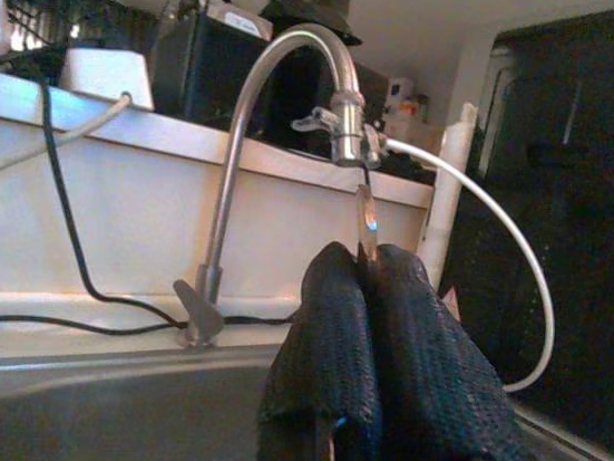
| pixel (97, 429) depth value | 410 millimeters. |
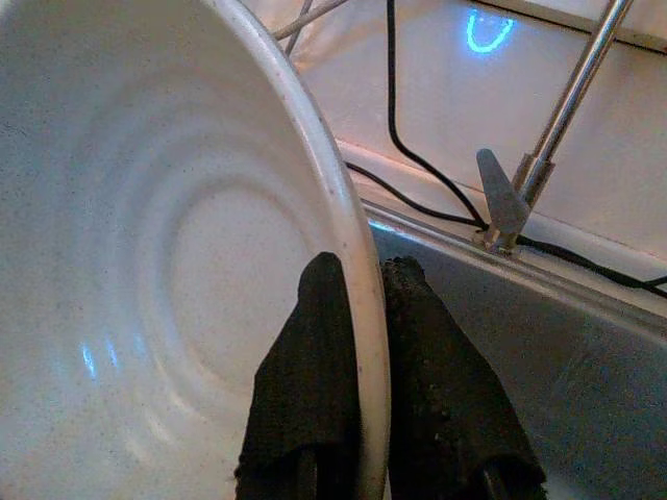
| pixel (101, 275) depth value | 161 millimeters. |
